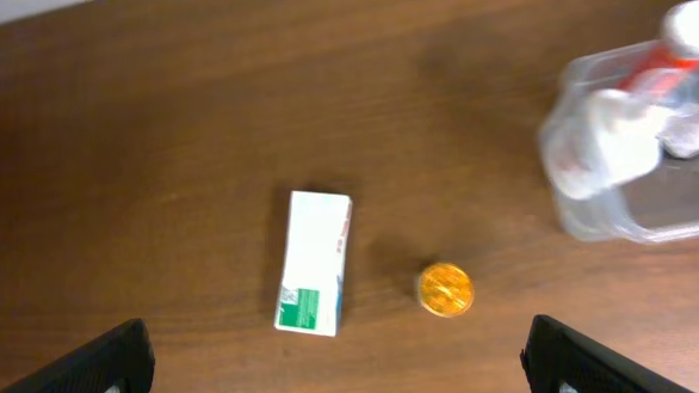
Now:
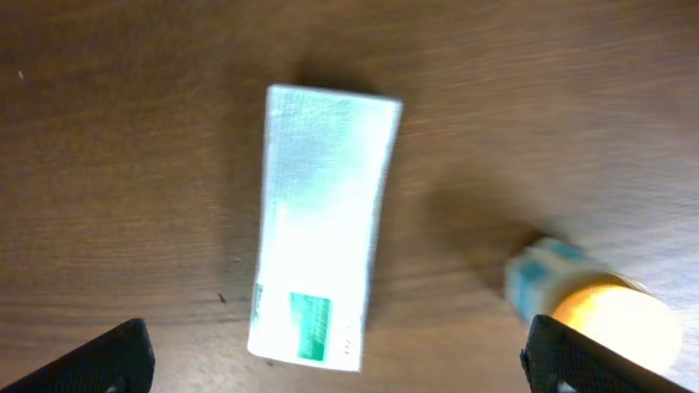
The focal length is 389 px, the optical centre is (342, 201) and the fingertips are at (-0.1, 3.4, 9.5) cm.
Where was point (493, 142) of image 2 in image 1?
[398, 218]
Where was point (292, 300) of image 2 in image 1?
[299, 292]
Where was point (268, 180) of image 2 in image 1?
[289, 237]
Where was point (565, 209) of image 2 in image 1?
[440, 249]
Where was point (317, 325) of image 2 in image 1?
[312, 306]
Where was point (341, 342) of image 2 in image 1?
[324, 316]
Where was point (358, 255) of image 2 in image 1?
[332, 266]
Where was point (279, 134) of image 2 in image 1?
[296, 211]
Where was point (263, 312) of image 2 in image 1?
[283, 301]
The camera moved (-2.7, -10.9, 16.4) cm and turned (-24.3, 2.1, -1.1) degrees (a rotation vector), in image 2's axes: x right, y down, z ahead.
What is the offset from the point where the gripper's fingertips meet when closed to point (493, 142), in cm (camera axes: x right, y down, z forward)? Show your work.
Same point in image 1: (398, 218)
Lens distortion: small
Corrected for the turn = (398, 218) rotated by (24.3, -2.1, 1.1) degrees = (388, 47)
Disparity in x = 388 - 493 = -105 px
Pixels from centre = 388 - 342 = 46 px
Depth = (focal length * move right - pixels from centre * move ahead) / disparity = (389 * (-2.7) - 46 * 16.4) / (-105) = (-1050.3 - 754.4) / (-105) = -1804.7 / (-105) = 17.2 cm
Right of the camera = (x - centre x) * depth / focal length = (493 - 342) * 17.2 / 389 = 6.7 cm
Down from the camera = (y - centre y) * depth / focal length = (142 - 201) * 17.2 / 389 = -2.6 cm
From the fingertips = (right, down, depth) - fingertips = (6.7, -2.6, 17.2) - (-0.1, 3.4, 9.5) = (6.8, -6.0, 7.7) cm
Between the fingers? no
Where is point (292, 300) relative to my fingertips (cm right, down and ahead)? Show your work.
Same point in image 1: (299, 292)
Lens distortion: small
Corrected for the turn = (299, 292) rotated by (24.3, -2.1, 1.1) degrees = (285, 123)
Disparity in y = 123 - 300 = -177 px
Pixels from centre = 123 - 201 = -78 px
Depth = (focal length * move down - pixels from centre * move ahead) / disparity = (389 * (-10.9) - (-78) * 16.4) / (-177) = (-4240.1 - (-1279.2)) / (-177) = -2960.9 / (-177) = 16.7 cm
Right of the camera = (x - centre x) * depth / focal length = (292 - 342) * 16.7 / 389 = -2.1 cm
Down from the camera = (y - centre y) * depth / focal length = (300 - 201) * 16.7 / 389 = 4.3 cm
From the fingertips = (right, down, depth) - fingertips = (-2.1, 4.3, 16.7) - (-0.1, 3.4, 9.5) = (-2.0, 0.9, 7.2) cm
Between the fingers? no
